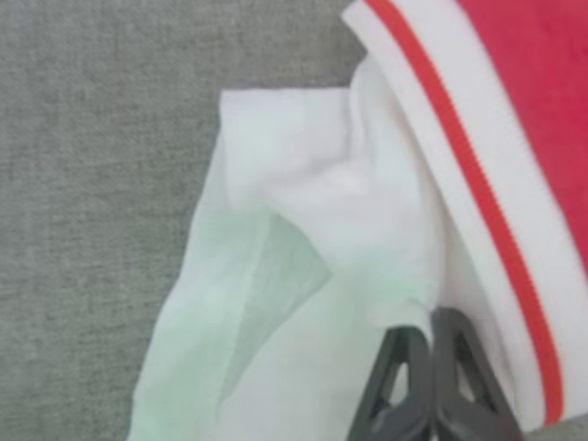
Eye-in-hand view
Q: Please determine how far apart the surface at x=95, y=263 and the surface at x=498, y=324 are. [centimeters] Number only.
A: 8.5
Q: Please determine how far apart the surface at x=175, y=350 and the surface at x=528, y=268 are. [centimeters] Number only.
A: 6.9
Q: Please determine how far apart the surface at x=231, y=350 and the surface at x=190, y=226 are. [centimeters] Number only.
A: 3.1
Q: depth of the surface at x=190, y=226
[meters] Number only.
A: 0.132
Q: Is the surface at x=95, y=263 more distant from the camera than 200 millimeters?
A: No.
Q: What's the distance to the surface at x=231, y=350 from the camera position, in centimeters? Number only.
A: 11.4
